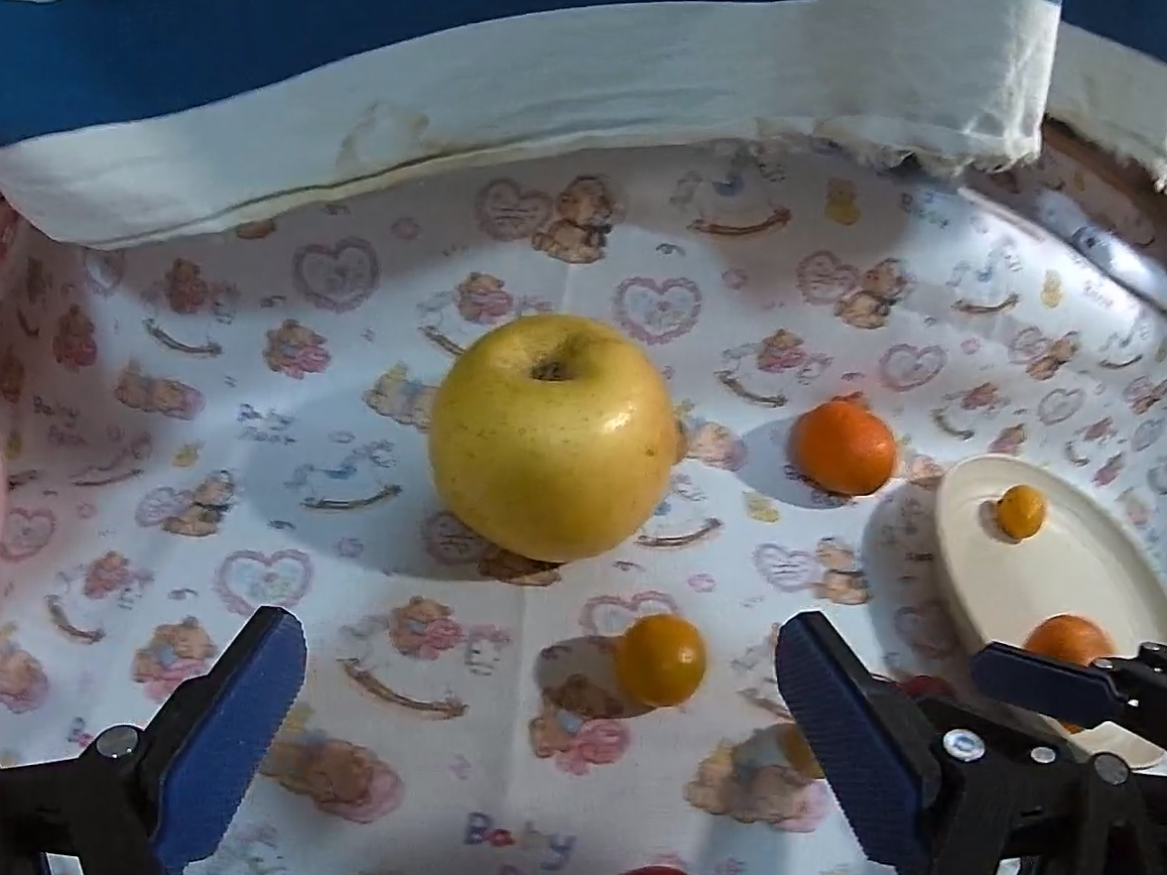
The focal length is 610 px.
<question>Width of the yellow apple at (x=552, y=428) please. No need to be exact. Reply in plain English.</question>
<answer>8 cm</answer>
